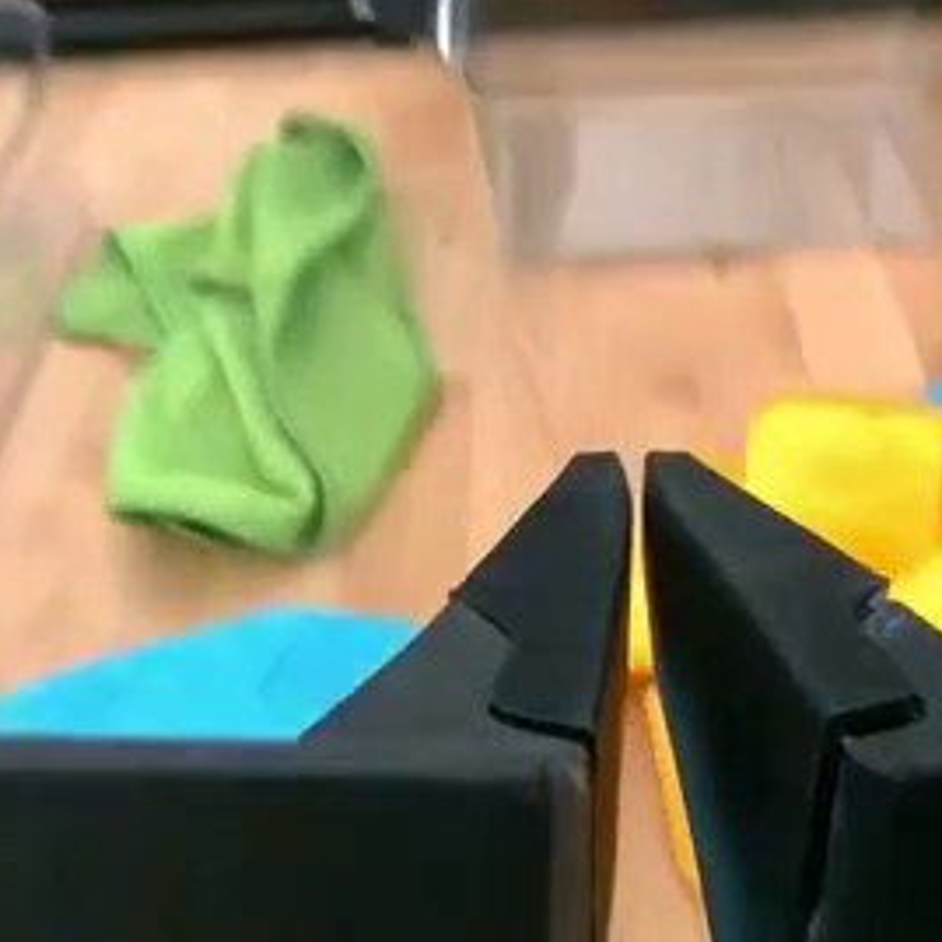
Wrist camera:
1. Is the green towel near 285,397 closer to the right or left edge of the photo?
left
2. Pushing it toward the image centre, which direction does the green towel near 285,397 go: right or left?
right
